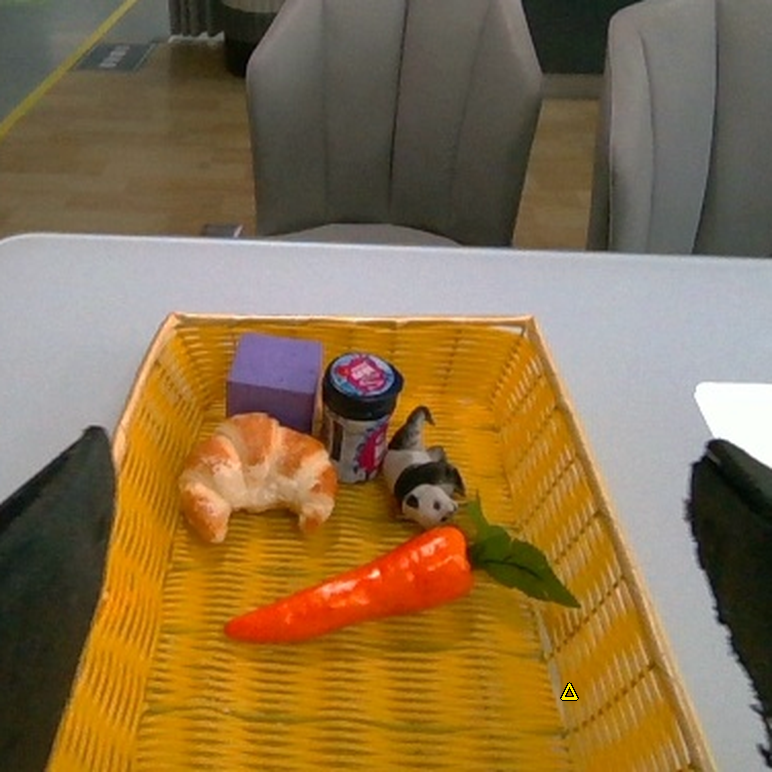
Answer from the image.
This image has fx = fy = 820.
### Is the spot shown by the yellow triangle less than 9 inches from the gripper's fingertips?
no

